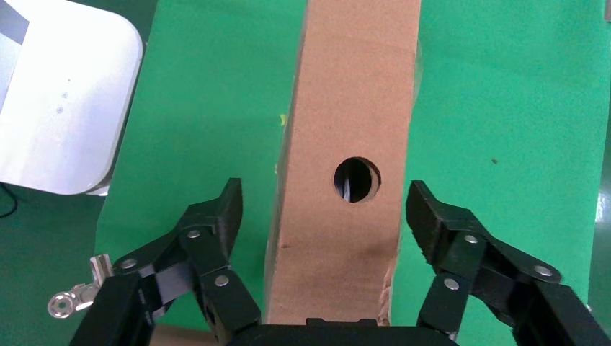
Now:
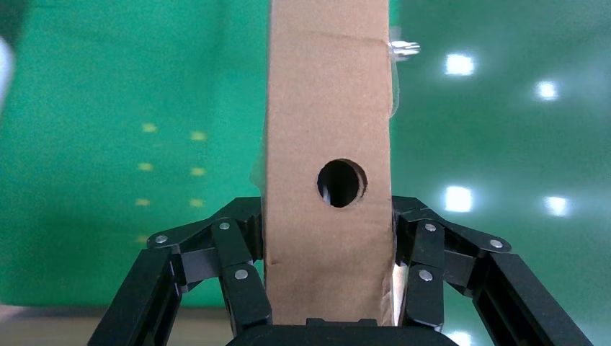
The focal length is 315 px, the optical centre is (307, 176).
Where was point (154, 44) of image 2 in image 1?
[296, 15]
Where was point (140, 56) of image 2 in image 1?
[278, 31]
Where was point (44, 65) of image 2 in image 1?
[176, 48]
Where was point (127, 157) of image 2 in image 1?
[260, 159]
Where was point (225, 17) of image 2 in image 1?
out of view
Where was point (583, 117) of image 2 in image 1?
out of view
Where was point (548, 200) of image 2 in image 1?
out of view
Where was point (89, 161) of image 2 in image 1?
[219, 162]
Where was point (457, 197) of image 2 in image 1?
out of view
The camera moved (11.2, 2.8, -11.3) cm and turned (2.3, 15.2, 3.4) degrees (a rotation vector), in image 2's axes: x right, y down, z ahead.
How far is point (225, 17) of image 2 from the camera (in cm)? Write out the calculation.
Match in image 1: out of view, so can't triangulate
Estimated depth ≈ 51.6 cm
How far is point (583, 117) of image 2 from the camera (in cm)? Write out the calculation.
Match in image 1: out of view, so can't triangulate
Estimated depth ≈ 71.8 cm
